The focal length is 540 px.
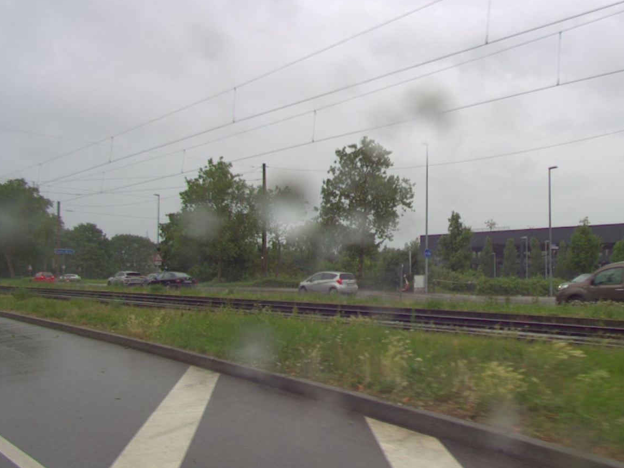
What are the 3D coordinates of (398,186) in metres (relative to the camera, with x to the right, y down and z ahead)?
(6.75, -3.59, 41.41)

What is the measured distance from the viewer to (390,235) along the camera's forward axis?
39.2 meters

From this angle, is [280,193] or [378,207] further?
[280,193]

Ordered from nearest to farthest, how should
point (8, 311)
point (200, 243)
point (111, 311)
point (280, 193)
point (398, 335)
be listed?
point (398, 335) < point (111, 311) < point (8, 311) < point (280, 193) < point (200, 243)

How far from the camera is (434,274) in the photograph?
40544mm

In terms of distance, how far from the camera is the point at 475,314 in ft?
48.4

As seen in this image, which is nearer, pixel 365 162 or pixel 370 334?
pixel 370 334

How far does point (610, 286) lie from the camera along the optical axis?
15.6 metres

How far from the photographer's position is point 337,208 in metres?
41.3

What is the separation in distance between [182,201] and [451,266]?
29082mm

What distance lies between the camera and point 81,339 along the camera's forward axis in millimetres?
11564

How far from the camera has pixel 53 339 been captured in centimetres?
1170

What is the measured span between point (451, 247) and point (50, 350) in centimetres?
4177

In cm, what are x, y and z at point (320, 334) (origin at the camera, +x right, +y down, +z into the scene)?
(14, 146, 810)

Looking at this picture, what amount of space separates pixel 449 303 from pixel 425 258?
68.1 feet

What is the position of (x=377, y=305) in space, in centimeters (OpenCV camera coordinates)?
(221, 231, 1781)

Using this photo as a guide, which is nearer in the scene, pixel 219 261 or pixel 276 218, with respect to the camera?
pixel 276 218

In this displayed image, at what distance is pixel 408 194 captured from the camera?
136ft

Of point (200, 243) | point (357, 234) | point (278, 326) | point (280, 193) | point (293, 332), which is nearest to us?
point (293, 332)

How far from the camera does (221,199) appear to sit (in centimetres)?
5684

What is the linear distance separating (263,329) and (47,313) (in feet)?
30.0

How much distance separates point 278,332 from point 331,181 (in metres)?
34.9

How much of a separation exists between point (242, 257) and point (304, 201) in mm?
12315
